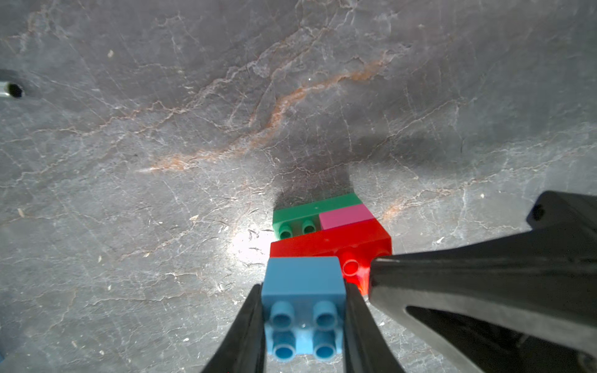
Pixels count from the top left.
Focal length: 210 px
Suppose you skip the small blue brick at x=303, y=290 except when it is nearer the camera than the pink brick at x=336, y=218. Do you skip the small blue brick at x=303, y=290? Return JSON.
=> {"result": "no"}
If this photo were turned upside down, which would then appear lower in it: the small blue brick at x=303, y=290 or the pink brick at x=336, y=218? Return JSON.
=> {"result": "the pink brick"}
